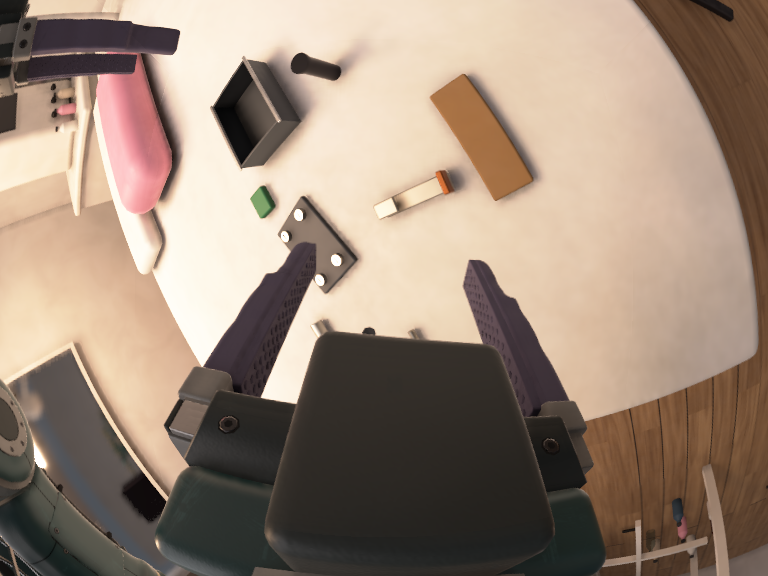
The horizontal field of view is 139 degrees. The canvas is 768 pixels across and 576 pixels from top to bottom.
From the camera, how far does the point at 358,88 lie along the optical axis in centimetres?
35.1

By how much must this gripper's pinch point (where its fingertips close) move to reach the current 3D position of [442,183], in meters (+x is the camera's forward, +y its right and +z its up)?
(0.160, 0.059, 0.101)

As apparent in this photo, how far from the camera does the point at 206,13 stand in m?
0.410

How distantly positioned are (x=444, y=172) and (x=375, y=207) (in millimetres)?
96

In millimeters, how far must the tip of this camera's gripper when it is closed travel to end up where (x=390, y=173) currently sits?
245

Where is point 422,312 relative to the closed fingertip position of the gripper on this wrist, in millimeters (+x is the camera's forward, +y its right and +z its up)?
(259, 48, -46)

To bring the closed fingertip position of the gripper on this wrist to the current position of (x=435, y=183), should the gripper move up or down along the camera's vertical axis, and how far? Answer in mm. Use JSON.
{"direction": "up", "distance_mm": 107}

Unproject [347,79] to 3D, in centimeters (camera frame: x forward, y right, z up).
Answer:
(35.2, -4.8, 27.3)

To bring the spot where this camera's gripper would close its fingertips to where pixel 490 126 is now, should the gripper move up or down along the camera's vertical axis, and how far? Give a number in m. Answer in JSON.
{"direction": "up", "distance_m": 0.156}

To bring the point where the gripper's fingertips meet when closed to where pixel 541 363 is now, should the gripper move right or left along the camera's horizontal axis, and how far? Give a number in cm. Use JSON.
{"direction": "right", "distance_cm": 4.8}

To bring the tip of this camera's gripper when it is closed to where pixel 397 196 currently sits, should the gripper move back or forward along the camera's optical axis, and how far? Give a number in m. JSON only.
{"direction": "forward", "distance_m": 0.207}

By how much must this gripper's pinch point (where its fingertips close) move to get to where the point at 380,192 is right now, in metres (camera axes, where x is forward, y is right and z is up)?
(0.224, -0.009, 0.109)

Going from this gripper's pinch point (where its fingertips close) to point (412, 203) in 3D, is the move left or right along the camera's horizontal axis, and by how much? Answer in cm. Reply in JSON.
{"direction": "right", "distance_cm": 3.0}

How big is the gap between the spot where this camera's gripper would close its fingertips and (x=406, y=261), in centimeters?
24.5

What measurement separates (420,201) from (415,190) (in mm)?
14

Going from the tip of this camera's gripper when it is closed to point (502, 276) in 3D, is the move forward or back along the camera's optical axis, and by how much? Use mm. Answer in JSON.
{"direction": "forward", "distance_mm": 188}

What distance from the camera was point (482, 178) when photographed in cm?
31.6

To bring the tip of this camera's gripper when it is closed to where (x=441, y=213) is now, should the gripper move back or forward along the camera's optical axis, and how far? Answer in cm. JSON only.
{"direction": "forward", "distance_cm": 19.7}

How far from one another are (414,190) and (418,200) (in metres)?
0.013

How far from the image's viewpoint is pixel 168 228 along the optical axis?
71.6 cm
